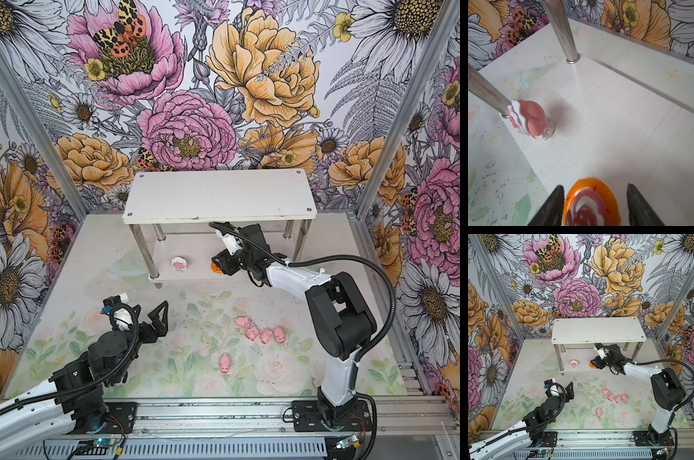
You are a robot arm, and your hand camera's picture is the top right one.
### gripper to the white-rimmed toy at column 529, row 119: go left or go right? Return JSON.
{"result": "left"}

### My fingers need to get to the orange-rimmed toy at column 590, row 201. Left or right, up or down, forward or back, by how much each, in centimetres? Return JSON. Use signs: + is right and up and forward.
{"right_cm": -0.3, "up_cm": -0.8, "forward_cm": -0.2}

### Estimate the camera's range to the white-rimmed toy at column 529, row 119. Measure in centimetres. Return JSON.
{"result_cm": 15.0}

### Gripper-frame vertical error to the white-rimmed toy at column 529, row 119, in centimetres? Return JSON. Count up as positive.
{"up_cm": 2.0}

